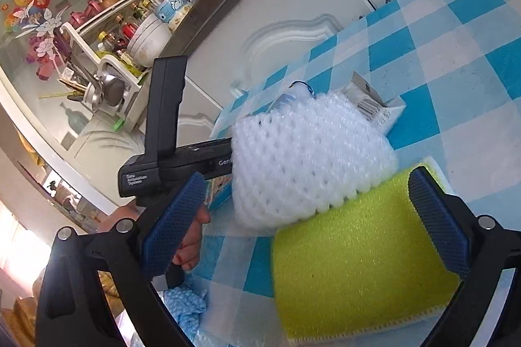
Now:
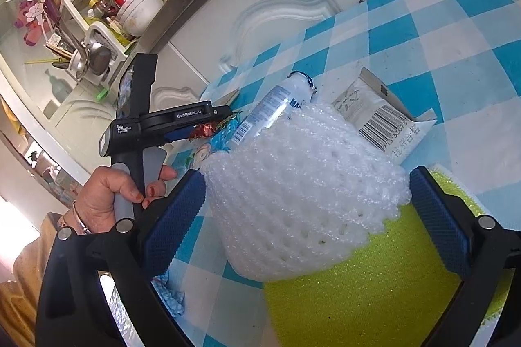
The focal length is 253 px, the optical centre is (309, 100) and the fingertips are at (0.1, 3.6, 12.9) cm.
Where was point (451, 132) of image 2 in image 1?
[448, 142]
